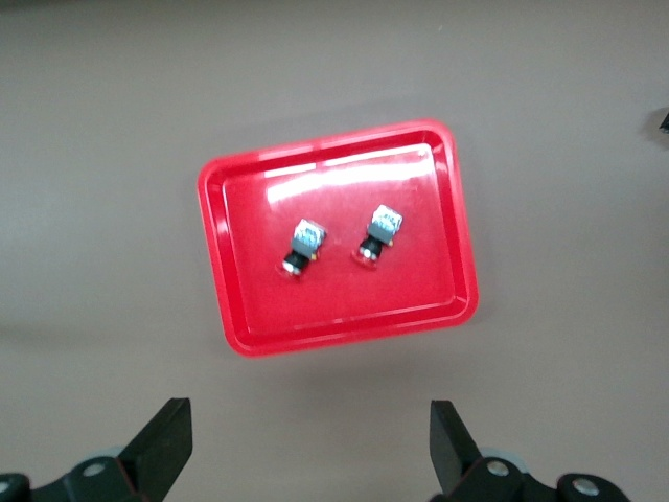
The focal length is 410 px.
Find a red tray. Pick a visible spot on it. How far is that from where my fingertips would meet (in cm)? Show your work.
Where the fingertips would meet: at (312, 408), depth ≈ 16.4 cm
Red tray: at (330, 182), depth ≈ 53.7 cm
Forward = object depth − fingertip depth = 53.7 − 16.4 = 37.3 cm
Right of the fingertips ≈ 0.1 cm
Down from the fingertips ≈ -15.9 cm
Distance = √(forward² + right² + down²) = √(37.3² + 0.1² + (-15.9)²) = 40.5 cm
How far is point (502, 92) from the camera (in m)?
0.521
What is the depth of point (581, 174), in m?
0.523
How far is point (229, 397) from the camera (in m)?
0.567
